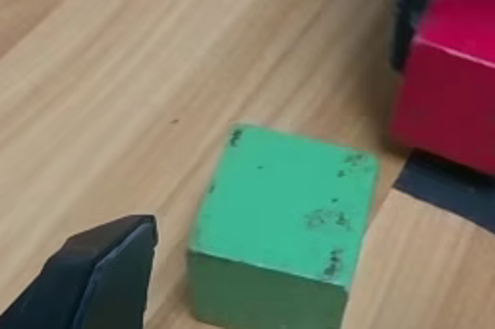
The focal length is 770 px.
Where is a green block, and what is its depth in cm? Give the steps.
Position in the image: (289, 200)
Endpoints: (200, 216), (356, 255)
Apparent size = √((356 - 200)² + (255 - 216)²) = 161 px
True size ≈ 3.8 cm
Distance = focal length · true size / apparent size = 770 · 3.8 / 161 = 18.2 cm
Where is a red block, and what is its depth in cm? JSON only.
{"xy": [486, 62], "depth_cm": 20.0}
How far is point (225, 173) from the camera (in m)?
0.187
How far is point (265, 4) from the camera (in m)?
0.279
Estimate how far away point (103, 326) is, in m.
0.093
